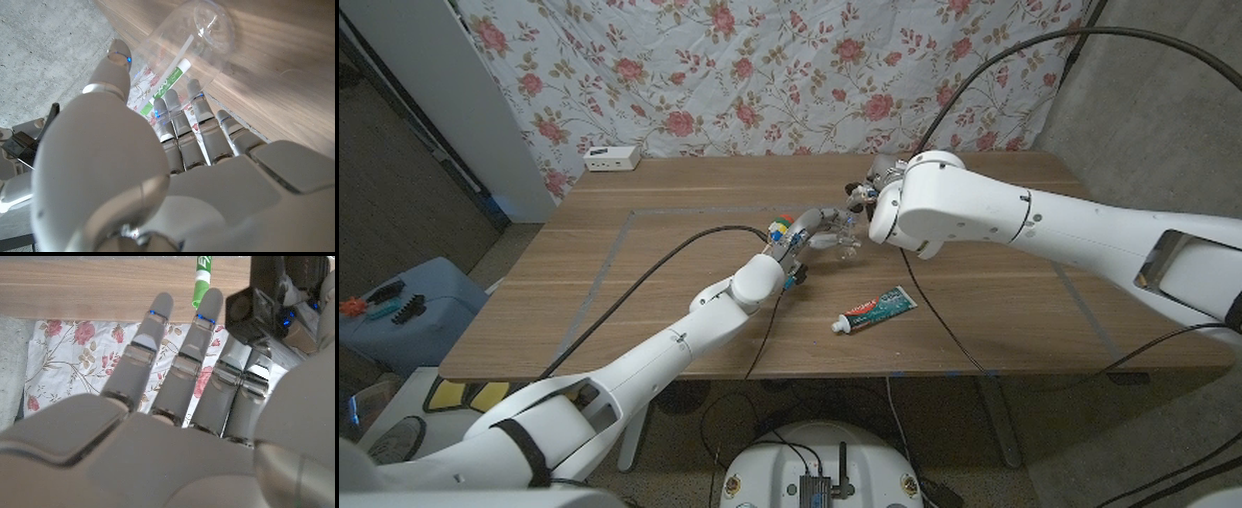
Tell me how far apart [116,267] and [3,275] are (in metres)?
0.234

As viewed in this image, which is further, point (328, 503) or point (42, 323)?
point (42, 323)

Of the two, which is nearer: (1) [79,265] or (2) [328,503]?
(2) [328,503]

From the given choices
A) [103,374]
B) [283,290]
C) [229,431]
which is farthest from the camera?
[103,374]

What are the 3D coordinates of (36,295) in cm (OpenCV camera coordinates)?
(-27.4, -17.6, 58.1)

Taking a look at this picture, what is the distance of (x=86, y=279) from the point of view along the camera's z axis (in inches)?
18.78

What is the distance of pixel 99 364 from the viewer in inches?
27.06

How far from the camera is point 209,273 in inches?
9.78

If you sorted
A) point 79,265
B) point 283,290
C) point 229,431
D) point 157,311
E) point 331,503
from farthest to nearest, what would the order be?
point 79,265
point 157,311
point 229,431
point 283,290
point 331,503

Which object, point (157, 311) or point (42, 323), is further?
point (42, 323)

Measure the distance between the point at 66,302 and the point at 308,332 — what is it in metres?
0.598

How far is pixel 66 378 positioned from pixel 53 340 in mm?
113

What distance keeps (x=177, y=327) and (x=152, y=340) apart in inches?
20.33

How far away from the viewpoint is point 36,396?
715 mm

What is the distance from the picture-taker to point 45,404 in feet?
2.301

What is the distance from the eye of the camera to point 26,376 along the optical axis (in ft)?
2.440

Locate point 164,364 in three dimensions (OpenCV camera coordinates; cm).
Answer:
(-0.3, -4.4, 63.5)

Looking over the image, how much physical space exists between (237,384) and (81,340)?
652mm

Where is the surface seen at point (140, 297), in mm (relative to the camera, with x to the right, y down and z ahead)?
(-52, -165, 512)

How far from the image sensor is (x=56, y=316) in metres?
0.693

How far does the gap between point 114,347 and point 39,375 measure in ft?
0.706

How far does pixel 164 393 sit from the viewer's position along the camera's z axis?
0.119 meters

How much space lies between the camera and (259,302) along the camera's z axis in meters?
0.085
